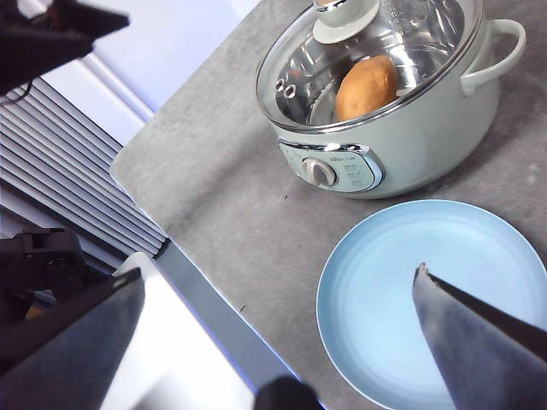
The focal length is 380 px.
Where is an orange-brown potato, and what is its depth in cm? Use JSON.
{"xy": [367, 85], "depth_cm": 40.8}
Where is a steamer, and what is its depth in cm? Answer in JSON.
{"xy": [427, 137], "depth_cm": 35.6}
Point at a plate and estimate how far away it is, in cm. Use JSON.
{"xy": [385, 295], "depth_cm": 38.0}
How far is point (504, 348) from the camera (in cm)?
8.8
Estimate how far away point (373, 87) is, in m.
0.407
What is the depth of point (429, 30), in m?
0.423
